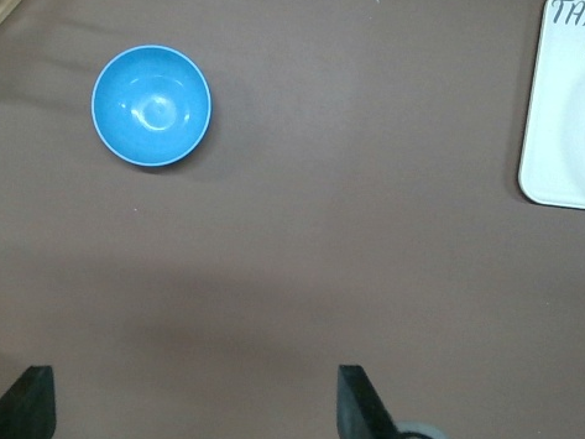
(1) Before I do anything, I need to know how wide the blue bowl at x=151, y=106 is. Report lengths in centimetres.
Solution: I'd estimate 14 centimetres.
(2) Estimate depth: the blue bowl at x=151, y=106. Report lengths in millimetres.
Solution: The camera is 571 millimetres from the blue bowl at x=151, y=106.
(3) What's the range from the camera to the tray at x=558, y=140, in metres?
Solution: It's 0.57 metres away.
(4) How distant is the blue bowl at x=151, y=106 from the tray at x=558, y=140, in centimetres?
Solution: About 49 centimetres apart.
